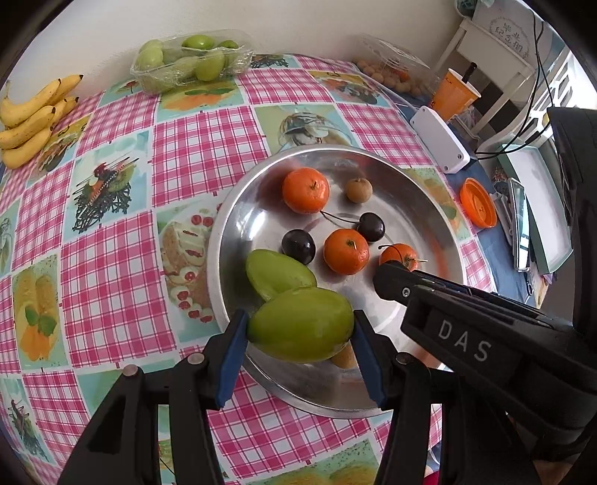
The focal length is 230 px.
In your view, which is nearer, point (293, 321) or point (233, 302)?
point (293, 321)

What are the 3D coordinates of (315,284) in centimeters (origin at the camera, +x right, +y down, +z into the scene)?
(1.2, 1.9, 15.8)

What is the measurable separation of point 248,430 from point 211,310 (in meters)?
0.100

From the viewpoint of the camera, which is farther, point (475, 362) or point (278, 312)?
point (278, 312)

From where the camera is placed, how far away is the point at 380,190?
225 mm

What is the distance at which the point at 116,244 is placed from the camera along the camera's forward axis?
6.26 inches

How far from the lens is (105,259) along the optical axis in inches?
6.01

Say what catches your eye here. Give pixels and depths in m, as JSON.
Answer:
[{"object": "round metal plate", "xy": [418, 209], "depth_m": 0.218}, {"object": "orange cup", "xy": [453, 93], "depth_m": 0.271}, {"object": "white box", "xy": [440, 138], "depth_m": 0.269}, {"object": "orange lid", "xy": [478, 203], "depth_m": 0.282}, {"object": "green fruit", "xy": [278, 274], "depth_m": 0.151}]

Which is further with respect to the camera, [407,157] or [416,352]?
[407,157]

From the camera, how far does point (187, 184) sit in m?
0.192

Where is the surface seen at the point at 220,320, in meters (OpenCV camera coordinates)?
(-0.048, 0.040, 0.133)

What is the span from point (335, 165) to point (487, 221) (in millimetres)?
278

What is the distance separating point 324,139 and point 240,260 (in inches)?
7.00

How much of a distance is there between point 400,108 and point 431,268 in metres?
0.307

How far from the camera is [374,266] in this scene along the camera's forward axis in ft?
0.669

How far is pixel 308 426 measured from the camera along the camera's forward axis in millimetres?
146

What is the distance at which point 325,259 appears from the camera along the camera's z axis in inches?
7.15

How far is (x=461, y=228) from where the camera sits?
0.252m
